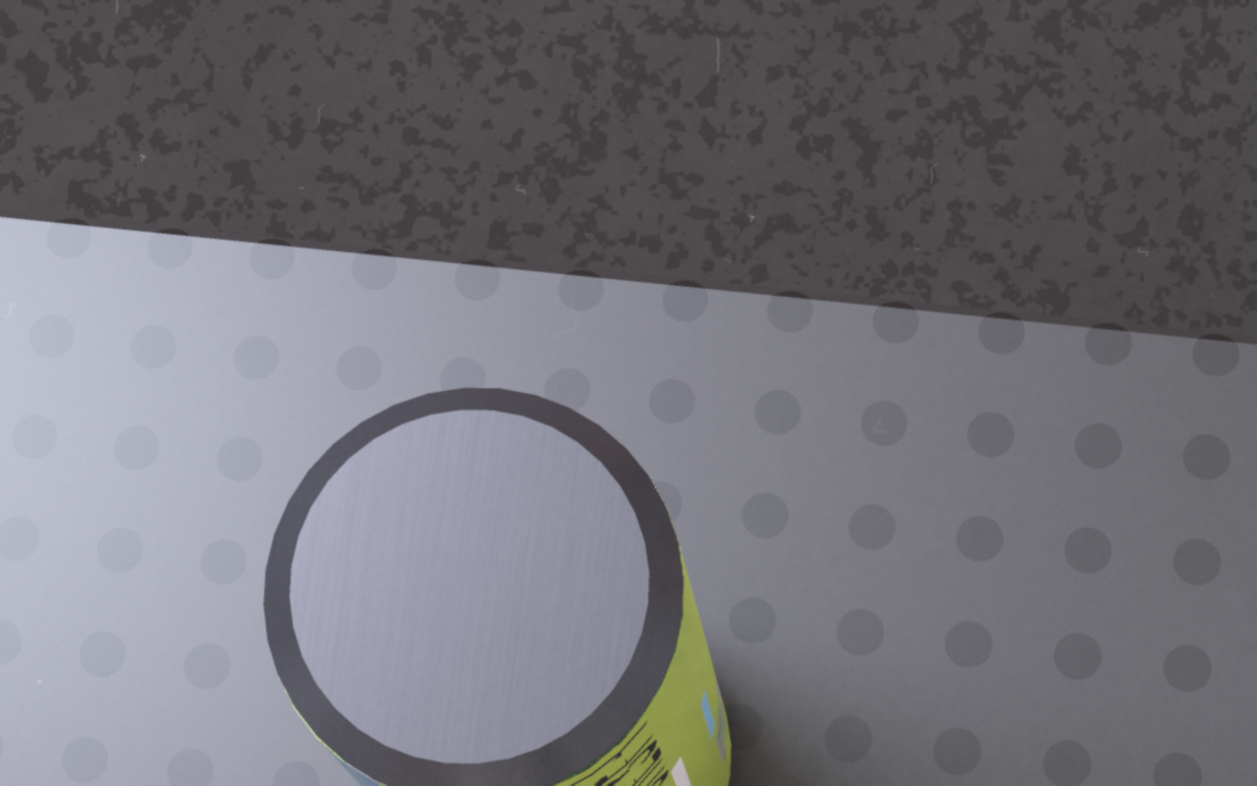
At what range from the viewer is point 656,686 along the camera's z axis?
17.83 inches

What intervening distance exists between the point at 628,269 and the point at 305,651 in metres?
0.83

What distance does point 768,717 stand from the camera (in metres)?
0.58

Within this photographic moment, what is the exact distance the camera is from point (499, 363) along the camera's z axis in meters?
0.60

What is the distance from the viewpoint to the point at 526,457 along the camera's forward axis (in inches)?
18.03

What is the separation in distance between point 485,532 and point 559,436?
15 millimetres

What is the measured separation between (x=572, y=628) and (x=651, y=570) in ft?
0.04

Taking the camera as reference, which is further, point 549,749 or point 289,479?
point 289,479

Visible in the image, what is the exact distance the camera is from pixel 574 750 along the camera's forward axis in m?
0.45

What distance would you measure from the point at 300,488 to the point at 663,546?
0.05 metres

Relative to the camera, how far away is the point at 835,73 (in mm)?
1292

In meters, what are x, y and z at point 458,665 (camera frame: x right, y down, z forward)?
(-0.021, 0.034, 0.452)

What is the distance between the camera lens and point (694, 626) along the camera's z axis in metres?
0.48

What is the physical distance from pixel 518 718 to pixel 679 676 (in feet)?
0.09

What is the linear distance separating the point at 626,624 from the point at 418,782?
0.105ft

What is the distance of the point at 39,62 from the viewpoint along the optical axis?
1.31 m

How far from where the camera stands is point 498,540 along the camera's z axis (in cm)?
45.5

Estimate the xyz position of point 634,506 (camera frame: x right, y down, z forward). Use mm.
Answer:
(1, 14, 456)

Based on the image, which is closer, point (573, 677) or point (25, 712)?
point (573, 677)

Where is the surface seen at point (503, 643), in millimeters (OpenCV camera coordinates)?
(-15, 31, 452)
